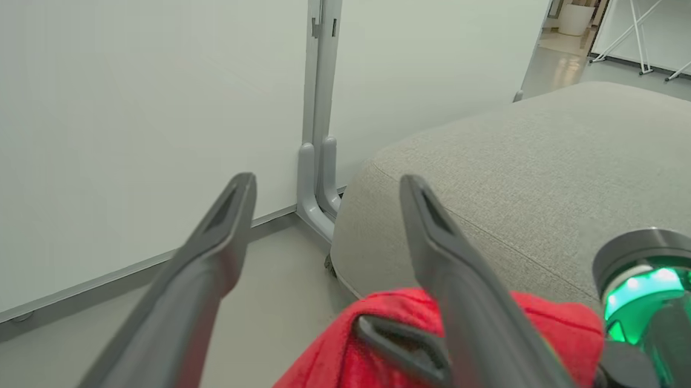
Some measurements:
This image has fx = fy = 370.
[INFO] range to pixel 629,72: 337 cm
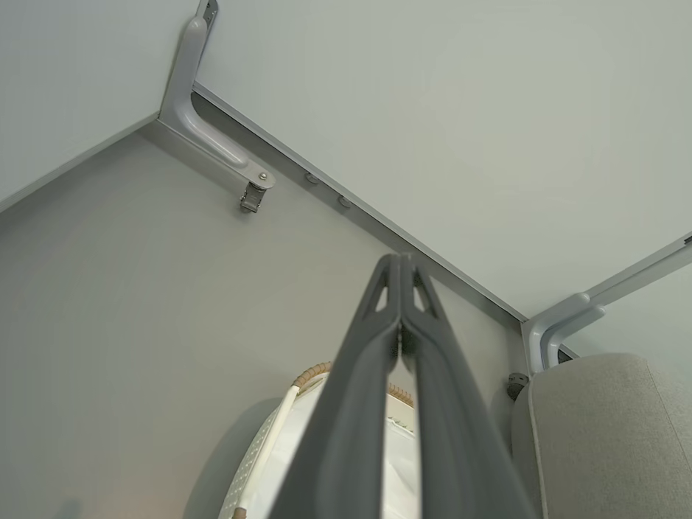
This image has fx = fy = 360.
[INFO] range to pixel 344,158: 71 cm
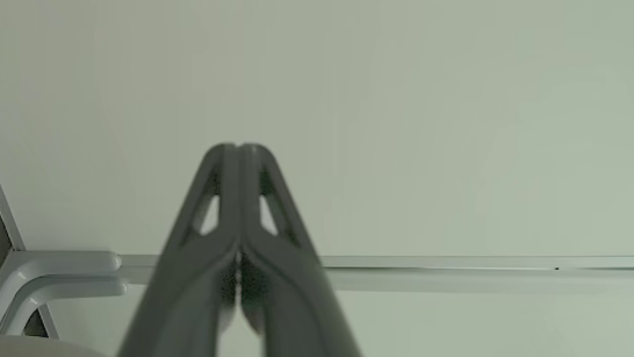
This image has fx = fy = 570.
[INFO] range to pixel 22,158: 76 cm
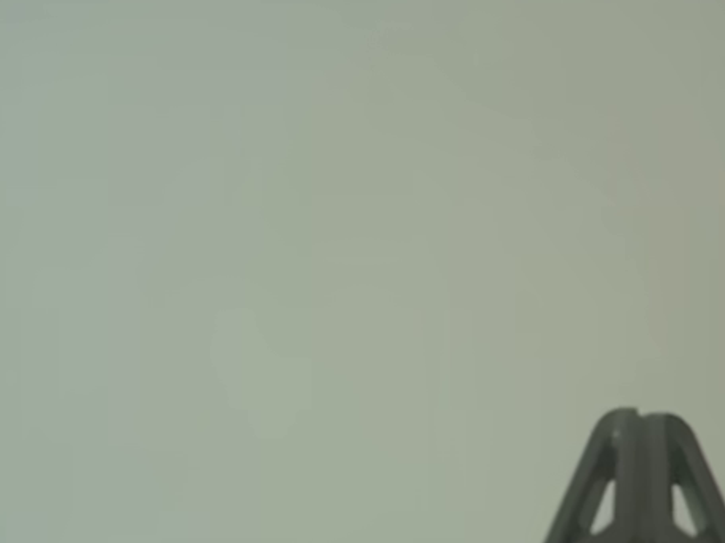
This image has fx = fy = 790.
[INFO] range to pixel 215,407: 82 cm
